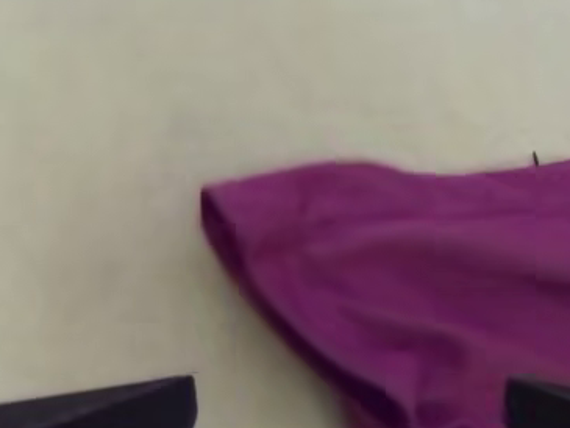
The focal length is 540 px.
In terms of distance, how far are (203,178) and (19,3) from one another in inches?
4.69

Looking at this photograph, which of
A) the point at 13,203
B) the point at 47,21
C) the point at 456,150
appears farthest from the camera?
the point at 456,150

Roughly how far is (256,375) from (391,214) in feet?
0.264

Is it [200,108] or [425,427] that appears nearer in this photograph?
[425,427]

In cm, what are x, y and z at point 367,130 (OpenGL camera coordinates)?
(3.7, 3.8, -23.8)

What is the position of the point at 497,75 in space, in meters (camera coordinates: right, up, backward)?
(0.116, 0.079, -0.278)

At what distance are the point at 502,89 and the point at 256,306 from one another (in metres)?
0.184

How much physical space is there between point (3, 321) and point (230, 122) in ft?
0.385

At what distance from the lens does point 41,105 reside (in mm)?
197

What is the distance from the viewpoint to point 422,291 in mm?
209

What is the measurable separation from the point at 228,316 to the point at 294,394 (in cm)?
3.8

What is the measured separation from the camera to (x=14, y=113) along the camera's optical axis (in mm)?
193

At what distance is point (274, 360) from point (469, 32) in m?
0.211

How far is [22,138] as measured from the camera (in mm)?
191

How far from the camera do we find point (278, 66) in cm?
23.4

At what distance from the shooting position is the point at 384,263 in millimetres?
203

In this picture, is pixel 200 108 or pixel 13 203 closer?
pixel 13 203

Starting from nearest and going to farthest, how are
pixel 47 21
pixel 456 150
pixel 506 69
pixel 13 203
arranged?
1. pixel 13 203
2. pixel 47 21
3. pixel 456 150
4. pixel 506 69

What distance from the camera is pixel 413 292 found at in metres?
0.207

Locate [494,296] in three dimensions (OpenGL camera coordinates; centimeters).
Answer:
(9.0, -3.5, -21.8)

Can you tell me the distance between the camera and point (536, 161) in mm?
266

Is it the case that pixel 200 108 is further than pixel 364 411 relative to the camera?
Yes

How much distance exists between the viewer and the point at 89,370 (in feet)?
0.569
